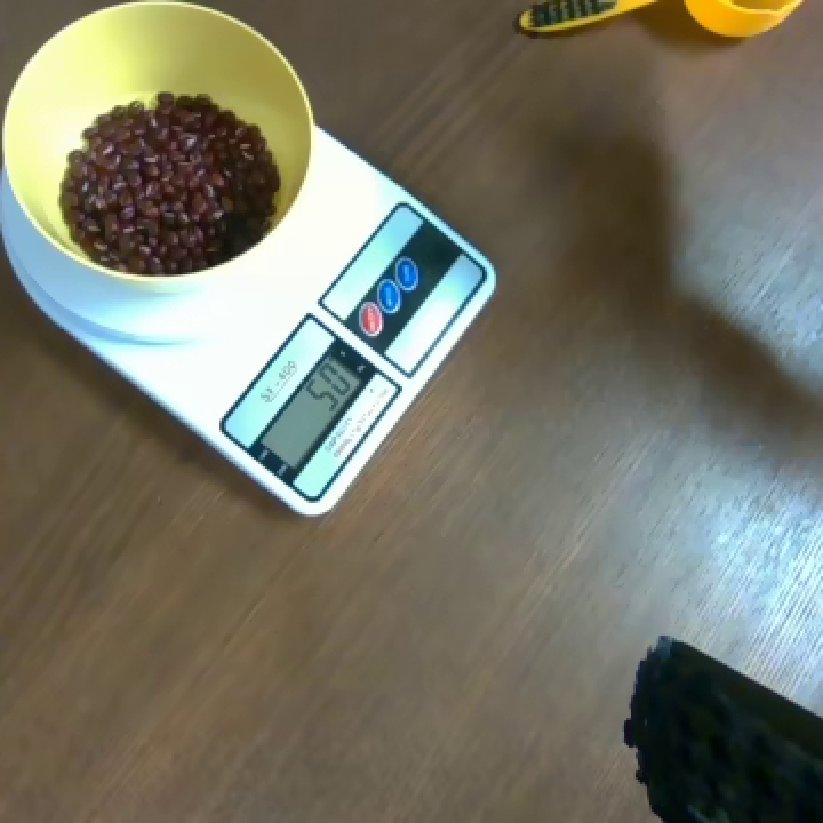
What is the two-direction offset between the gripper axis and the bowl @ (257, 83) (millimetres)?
It's 20 mm left and 59 mm up.
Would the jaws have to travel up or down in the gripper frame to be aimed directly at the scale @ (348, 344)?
Move the gripper down.
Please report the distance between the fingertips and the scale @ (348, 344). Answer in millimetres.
256 mm, roughly.
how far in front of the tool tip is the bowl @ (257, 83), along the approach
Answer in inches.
Still 10.8 in.
